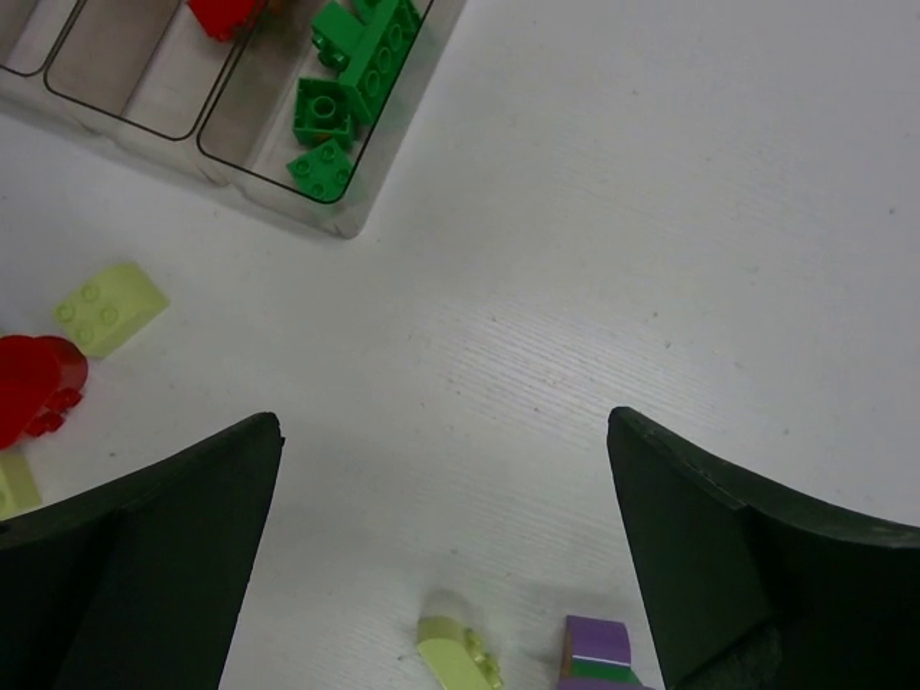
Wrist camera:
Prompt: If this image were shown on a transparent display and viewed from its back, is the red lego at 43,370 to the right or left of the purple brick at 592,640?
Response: right

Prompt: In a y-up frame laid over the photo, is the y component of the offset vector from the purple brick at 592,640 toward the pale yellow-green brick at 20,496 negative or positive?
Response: positive

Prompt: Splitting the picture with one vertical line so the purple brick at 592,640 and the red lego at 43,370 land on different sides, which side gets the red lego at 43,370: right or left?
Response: left

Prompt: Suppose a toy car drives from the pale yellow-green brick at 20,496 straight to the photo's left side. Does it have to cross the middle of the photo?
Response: no

